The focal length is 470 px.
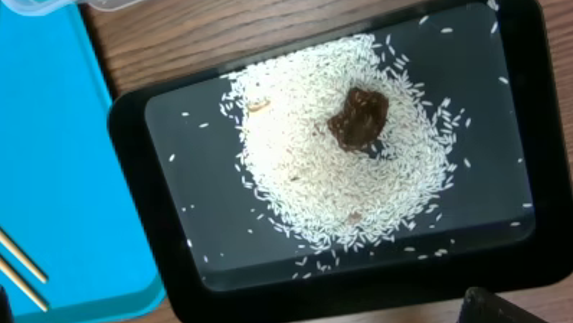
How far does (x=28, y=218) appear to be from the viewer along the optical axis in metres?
0.379

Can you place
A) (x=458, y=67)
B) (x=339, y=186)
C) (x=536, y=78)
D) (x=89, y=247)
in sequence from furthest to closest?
(x=89, y=247) → (x=339, y=186) → (x=458, y=67) → (x=536, y=78)

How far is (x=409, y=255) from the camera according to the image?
1.155 ft

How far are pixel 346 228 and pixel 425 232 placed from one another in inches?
2.15

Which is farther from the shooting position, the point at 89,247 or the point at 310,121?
the point at 89,247

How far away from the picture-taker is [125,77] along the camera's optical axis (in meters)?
0.337

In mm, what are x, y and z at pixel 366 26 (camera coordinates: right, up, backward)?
(51, 87, -306)

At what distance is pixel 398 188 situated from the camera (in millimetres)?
337

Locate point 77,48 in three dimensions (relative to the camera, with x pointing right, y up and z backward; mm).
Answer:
(-157, 85, -331)

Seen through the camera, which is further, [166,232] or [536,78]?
[166,232]

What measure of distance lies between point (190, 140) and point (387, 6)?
16.5 cm

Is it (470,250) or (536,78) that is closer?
(536,78)

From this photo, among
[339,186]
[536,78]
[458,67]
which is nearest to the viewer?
[536,78]

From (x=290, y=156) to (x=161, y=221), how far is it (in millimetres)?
109

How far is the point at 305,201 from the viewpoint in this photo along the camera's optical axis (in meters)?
0.347

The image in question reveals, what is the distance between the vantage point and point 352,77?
1.040 feet

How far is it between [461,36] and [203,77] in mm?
171

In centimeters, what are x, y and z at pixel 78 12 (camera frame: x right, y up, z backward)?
(-14.9, 10.7, -31.6)

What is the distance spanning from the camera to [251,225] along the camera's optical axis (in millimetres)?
358

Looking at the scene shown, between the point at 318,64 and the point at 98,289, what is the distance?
0.867 ft

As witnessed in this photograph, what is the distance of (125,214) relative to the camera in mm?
367

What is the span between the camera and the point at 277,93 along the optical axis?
0.325 metres

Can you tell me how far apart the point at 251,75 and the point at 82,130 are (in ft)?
0.465
